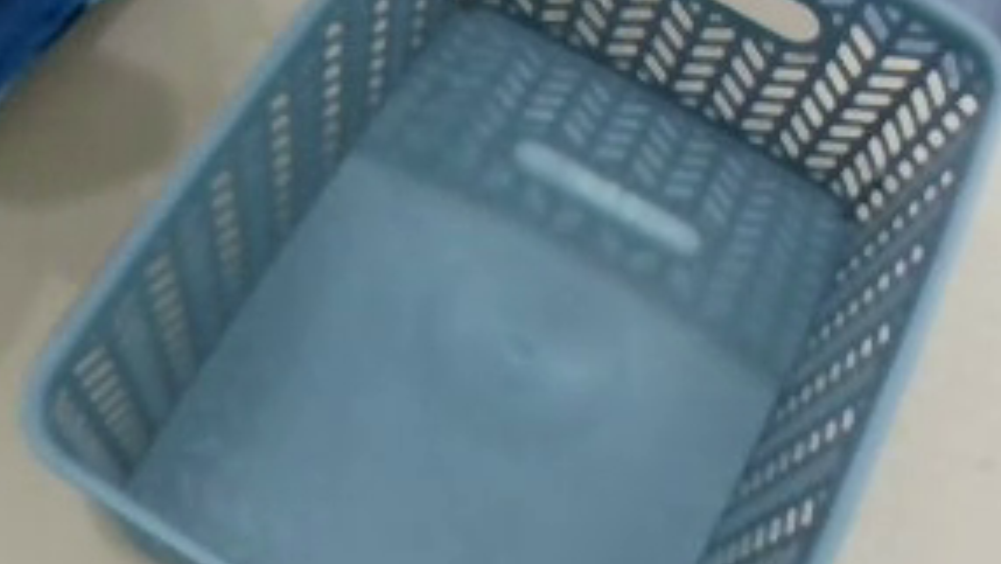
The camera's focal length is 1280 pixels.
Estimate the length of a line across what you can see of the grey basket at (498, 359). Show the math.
Real size ≈ 22.2 cm
Edge pixels: (241, 97), (865, 471)
Size in the image = √((865 - 241)² + (471 - 97)²) = 727 px
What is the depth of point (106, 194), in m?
0.508
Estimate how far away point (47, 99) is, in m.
0.521
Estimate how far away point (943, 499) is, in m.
0.492
